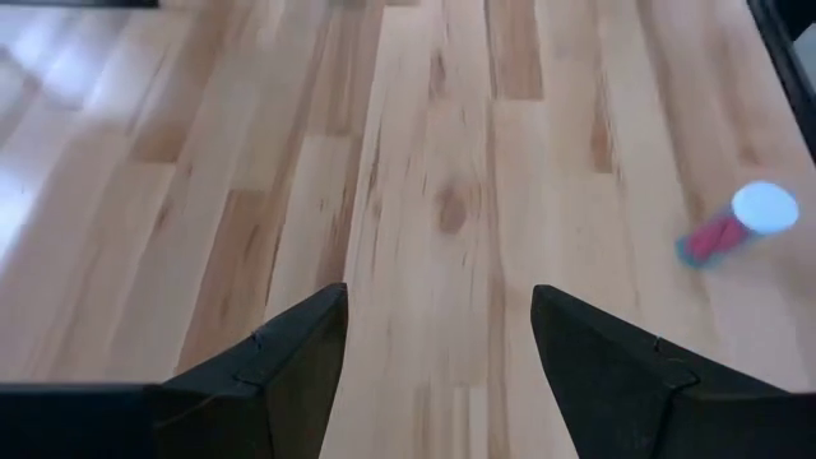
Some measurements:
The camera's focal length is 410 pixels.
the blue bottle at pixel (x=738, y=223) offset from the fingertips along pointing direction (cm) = 10.2
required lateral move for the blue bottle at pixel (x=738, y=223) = right
